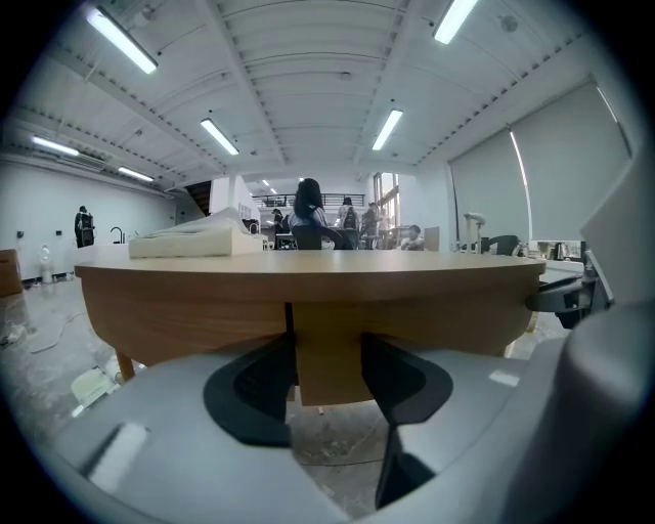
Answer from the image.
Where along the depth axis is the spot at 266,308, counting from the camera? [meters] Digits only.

0.09

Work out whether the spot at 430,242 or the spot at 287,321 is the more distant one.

spot at 430,242

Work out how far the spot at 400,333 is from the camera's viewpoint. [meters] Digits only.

0.11

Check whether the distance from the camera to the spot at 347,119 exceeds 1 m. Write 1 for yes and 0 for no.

1

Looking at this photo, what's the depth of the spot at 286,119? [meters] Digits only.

2.30

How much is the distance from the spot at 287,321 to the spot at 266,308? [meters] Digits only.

0.02

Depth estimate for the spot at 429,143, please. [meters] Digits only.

2.82

